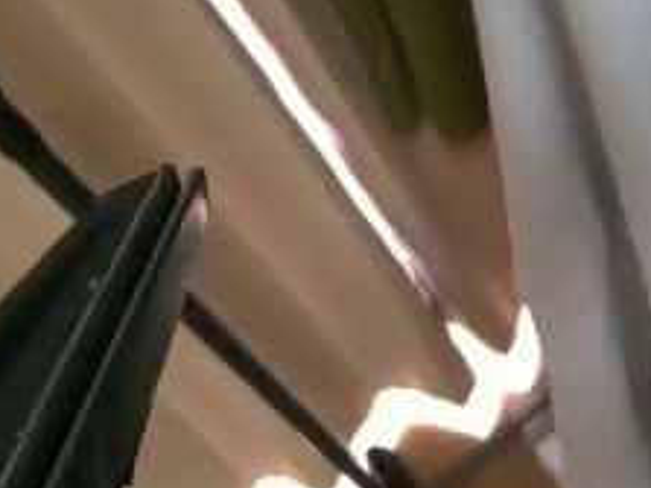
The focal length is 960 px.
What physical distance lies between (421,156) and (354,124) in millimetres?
105

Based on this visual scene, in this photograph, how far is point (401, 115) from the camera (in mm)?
957

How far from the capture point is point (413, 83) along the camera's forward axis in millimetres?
902

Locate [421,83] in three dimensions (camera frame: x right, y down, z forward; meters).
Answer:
(0.091, -0.150, 0.893)

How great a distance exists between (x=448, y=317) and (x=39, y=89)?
0.554 m

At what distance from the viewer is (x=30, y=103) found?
2.800 feet

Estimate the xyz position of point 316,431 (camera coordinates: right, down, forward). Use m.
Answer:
(-0.006, 0.178, 0.937)

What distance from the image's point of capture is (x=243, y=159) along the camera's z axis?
964mm

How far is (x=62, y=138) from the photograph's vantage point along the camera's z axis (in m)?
0.885

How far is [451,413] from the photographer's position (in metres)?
1.289

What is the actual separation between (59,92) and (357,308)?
43.4 centimetres

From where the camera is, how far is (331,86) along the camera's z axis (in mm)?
915

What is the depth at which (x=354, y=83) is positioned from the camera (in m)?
0.926

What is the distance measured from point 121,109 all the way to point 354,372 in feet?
1.668

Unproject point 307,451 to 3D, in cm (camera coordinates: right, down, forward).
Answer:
(-1.9, 26.3, 124.9)

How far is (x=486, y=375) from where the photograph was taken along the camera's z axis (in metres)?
1.278
